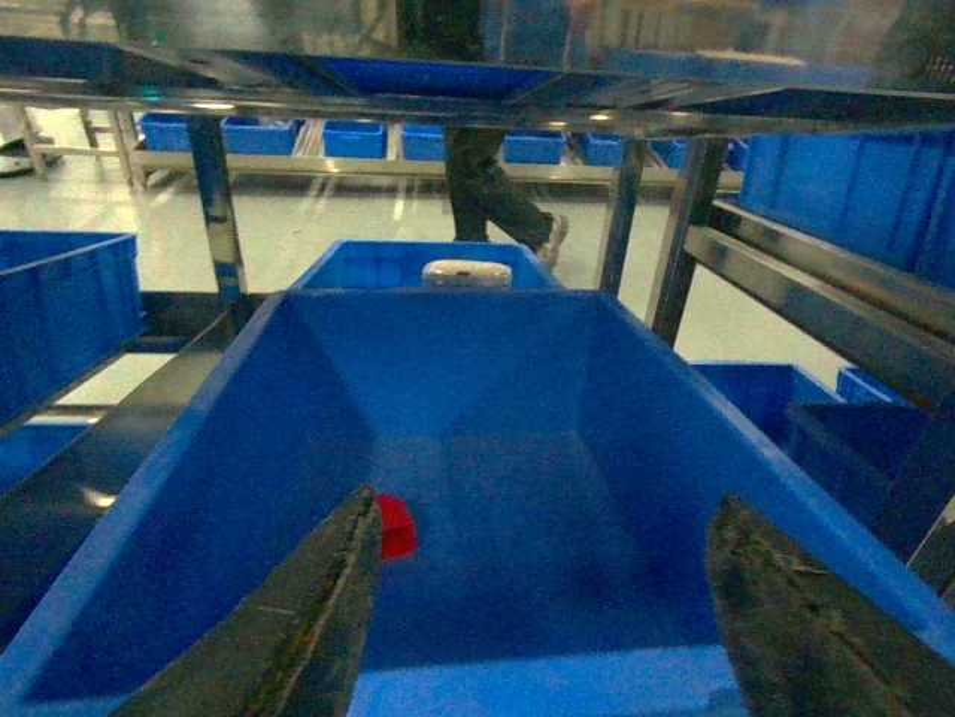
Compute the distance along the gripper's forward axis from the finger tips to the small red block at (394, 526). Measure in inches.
around 11.1 in
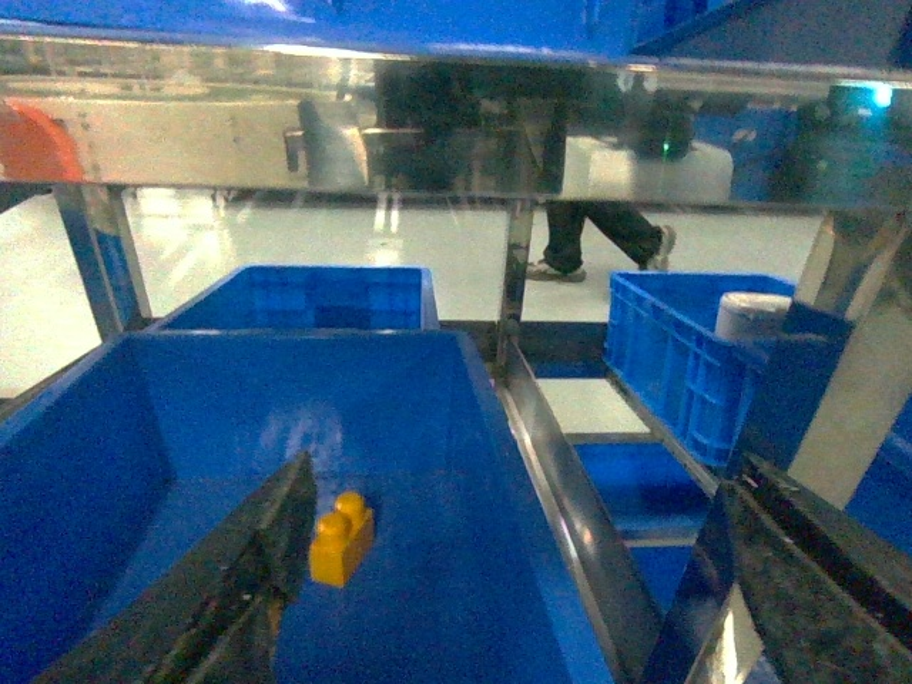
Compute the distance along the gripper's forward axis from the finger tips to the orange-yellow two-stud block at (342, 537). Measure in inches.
around 10.4 in
